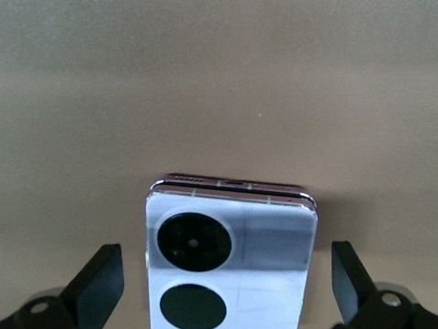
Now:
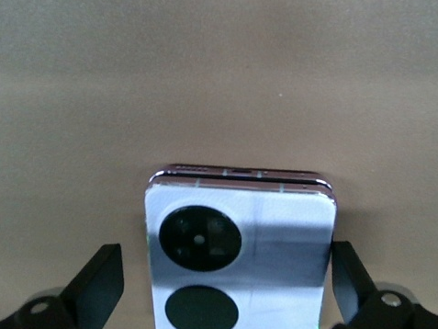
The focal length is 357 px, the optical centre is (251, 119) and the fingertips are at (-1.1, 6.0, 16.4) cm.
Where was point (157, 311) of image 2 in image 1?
[152, 307]
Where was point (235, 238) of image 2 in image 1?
[226, 243]
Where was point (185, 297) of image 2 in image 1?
[179, 294]
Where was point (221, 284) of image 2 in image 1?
[212, 283]
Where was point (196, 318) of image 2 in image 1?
[189, 314]
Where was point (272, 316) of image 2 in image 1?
[257, 314]
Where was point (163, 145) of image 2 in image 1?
[163, 151]
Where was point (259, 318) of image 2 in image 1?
[245, 316]
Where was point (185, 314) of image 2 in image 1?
[178, 310]
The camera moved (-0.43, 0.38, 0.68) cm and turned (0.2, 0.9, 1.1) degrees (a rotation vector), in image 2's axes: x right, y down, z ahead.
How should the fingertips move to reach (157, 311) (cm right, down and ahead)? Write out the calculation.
Same point in image 1: (152, 307)
Lens distortion: small
Without the rotation = (152, 307) rotated by (-0.2, -0.9, -1.1) degrees = (149, 311)
Parallax in x = 149 - 157 = -8 px, too small to triangulate
Depth by eye: about 15.4 cm
Right of the camera = (x - centre x) * depth / focal length = (157 - 251) * 15.4 / 357 = -4.1 cm
Down from the camera = (y - centre y) * depth / focal length = (311 - 119) * 15.4 / 357 = 8.3 cm
From the fingertips = (right, down, depth) - fingertips = (-4.1, 8.3, 15.4) - (-1.1, 6.0, 16.4) = (-3.0, 2.3, -1.0) cm
Would the fingertips close on that exact spot? no
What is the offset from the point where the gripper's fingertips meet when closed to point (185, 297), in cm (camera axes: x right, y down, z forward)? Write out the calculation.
Same point in image 1: (179, 294)
Lens distortion: small
Without the rotation = (179, 294) rotated by (-0.2, -0.9, -1.1) degrees = (176, 298)
Parallax in x = 176 - 185 = -9 px, too small to triangulate
Depth by eye: about 14.9 cm
Right of the camera = (x - centre x) * depth / focal length = (185 - 251) * 14.9 / 357 = -2.8 cm
Down from the camera = (y - centre y) * depth / focal length = (297 - 119) * 14.9 / 357 = 7.4 cm
From the fingertips = (right, down, depth) - fingertips = (-2.8, 7.4, 14.9) - (-1.1, 6.0, 16.4) = (-1.7, 1.4, -1.5) cm
Would the fingertips close on that exact spot? maybe
